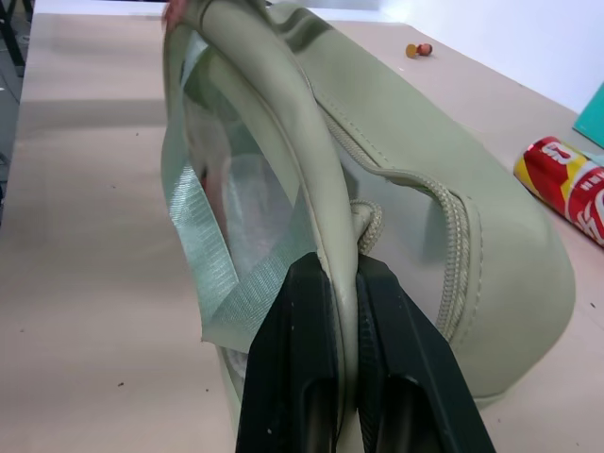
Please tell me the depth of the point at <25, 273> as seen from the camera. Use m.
about 0.242 metres
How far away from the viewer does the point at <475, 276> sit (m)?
about 0.085 metres
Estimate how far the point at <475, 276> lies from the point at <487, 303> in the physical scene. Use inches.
about 0.3 inches
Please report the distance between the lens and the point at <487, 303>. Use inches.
about 3.3 inches
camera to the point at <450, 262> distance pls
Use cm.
about 8.6 centimetres
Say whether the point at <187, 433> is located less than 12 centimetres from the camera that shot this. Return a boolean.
false
